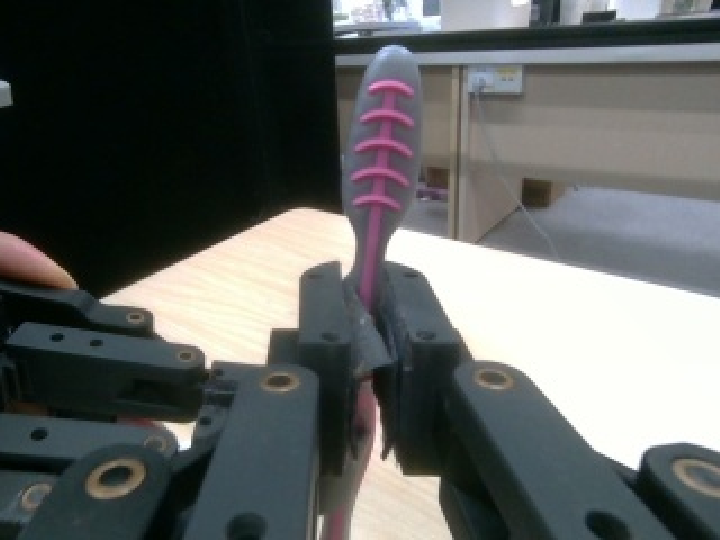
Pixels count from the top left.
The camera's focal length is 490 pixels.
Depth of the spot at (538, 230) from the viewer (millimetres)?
2050mm
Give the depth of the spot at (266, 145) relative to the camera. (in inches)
58.4in
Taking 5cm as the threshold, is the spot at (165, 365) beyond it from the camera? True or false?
true
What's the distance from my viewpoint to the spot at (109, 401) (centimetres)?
12.5cm
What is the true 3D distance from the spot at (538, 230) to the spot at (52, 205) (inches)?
68.2in
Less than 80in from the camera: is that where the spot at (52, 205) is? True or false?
true
